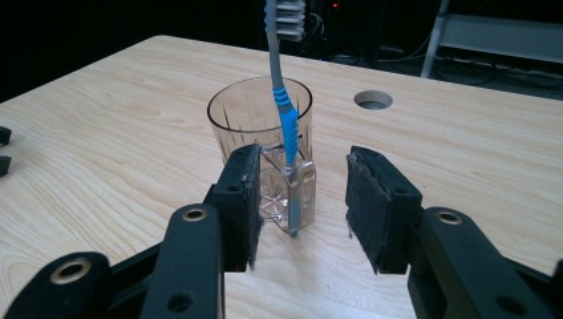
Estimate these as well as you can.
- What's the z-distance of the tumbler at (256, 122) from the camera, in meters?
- It's 0.266 m away.
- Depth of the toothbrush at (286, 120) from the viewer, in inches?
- It's roughly 6.6 in from the lens.
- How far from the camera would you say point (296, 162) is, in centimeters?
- 18.4 cm from the camera.
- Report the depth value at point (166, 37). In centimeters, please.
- About 66.2 cm.
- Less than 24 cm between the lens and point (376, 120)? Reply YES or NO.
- NO
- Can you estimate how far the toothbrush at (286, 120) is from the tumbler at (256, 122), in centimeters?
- My estimate is 10.1 cm.
